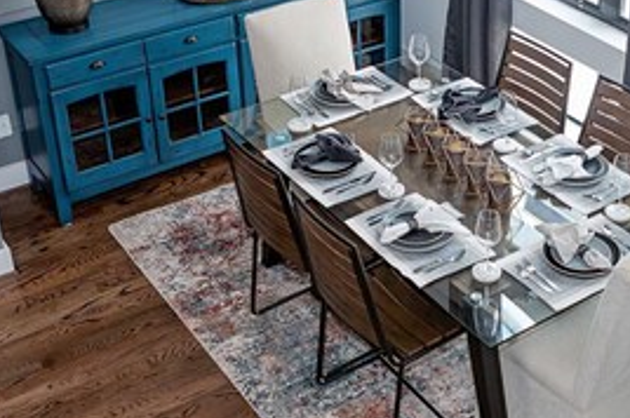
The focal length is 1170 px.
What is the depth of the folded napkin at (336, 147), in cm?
471.5
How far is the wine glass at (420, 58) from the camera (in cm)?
513.7
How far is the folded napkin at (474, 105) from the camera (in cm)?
506.2
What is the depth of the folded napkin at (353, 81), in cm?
523.4
